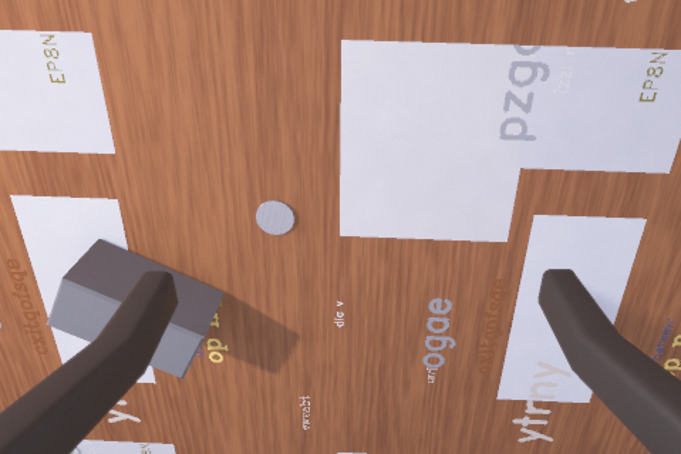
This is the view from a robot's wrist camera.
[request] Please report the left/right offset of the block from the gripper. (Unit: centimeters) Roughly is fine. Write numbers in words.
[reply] Left twelve centimetres
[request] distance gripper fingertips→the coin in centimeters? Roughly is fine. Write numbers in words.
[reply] Twelve centimetres
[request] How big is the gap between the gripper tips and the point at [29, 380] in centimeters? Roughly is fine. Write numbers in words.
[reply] Twenty-nine centimetres
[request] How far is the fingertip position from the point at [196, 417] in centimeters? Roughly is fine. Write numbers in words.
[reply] Twenty-five centimetres
